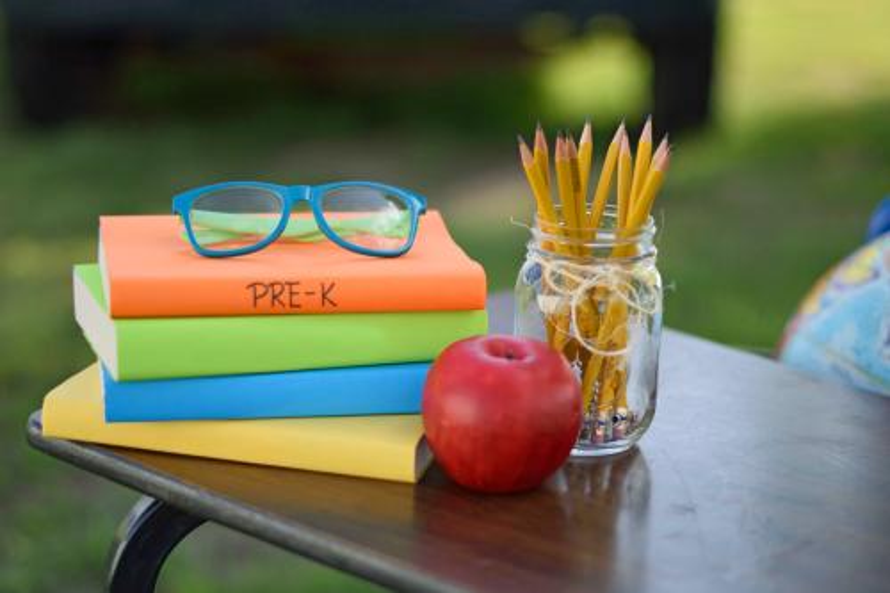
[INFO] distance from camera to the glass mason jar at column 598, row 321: 119.6 cm
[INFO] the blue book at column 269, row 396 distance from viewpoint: 119.4 cm
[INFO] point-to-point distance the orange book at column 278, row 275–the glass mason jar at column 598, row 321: 17.7 cm
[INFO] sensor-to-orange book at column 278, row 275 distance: 119.1 cm
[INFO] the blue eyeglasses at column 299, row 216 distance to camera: 130.4 cm
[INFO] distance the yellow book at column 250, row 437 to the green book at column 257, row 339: 5.4 cm
